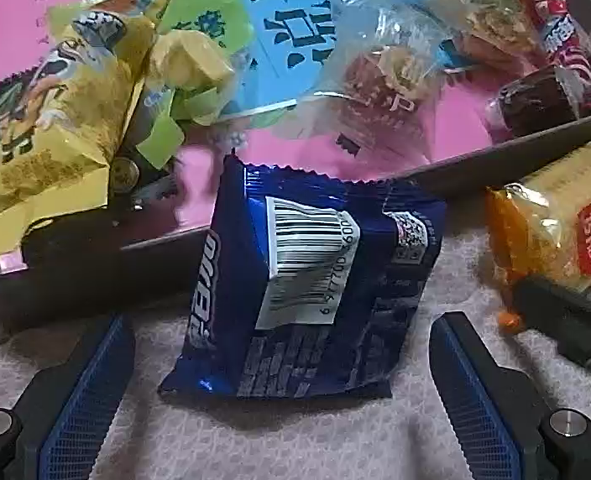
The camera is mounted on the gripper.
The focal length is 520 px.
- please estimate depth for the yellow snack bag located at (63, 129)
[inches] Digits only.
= 3.9
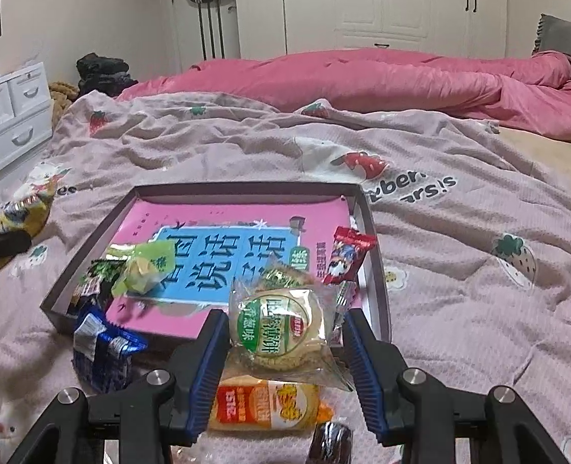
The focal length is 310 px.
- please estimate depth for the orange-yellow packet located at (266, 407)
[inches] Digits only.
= 6.8
